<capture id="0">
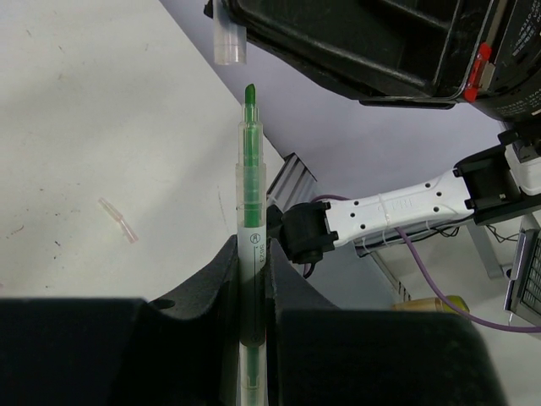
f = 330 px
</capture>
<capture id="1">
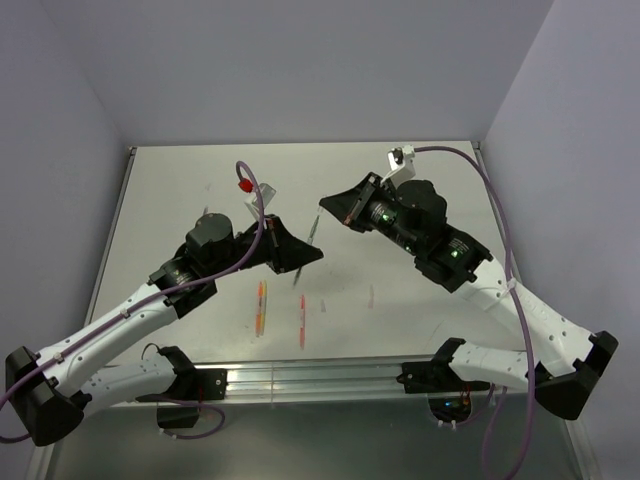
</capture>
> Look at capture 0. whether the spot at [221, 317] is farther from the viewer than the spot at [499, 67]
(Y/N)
N
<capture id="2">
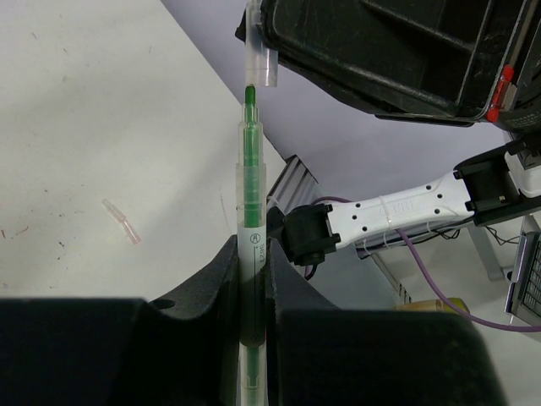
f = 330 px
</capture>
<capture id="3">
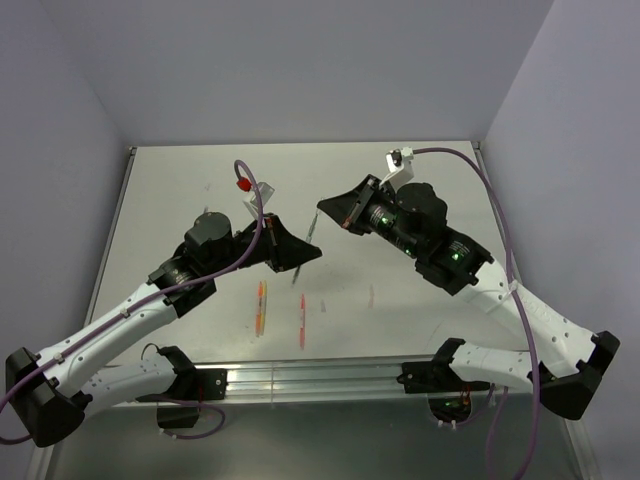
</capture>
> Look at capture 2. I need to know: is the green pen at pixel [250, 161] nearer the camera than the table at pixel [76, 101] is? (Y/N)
Y
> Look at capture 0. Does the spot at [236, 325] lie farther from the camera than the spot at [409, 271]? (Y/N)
N
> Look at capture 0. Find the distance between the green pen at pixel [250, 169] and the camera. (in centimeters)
10.9
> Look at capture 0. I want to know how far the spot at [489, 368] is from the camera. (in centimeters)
3.2
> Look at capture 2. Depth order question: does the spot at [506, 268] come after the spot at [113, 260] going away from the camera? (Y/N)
Y
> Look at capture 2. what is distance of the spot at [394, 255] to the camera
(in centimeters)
96.5
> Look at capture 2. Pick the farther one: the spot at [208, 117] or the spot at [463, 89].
spot at [208, 117]
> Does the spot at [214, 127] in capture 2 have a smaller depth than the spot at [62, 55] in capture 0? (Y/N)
N
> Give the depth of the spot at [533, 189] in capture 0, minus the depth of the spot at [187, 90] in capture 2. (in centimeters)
-20.9
